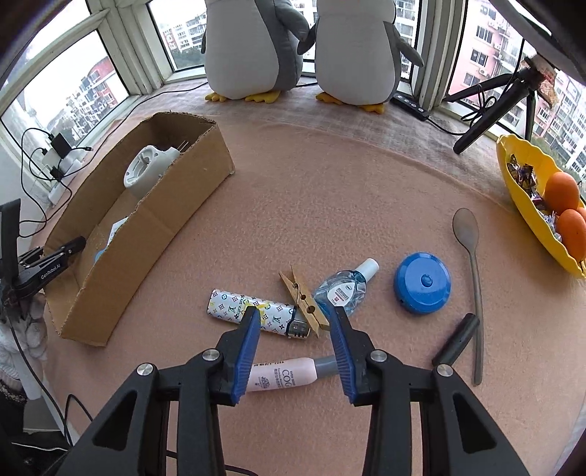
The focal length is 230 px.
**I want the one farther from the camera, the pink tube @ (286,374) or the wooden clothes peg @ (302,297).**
I think the wooden clothes peg.

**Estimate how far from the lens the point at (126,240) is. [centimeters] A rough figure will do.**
About 15 centimeters from the camera.

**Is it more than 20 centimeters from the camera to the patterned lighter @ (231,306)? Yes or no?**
No.

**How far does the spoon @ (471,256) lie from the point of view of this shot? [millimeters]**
Estimated at 165 millimeters.

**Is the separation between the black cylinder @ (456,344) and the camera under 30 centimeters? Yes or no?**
Yes.

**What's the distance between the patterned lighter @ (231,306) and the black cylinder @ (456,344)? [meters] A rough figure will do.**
The distance is about 0.18 meters.

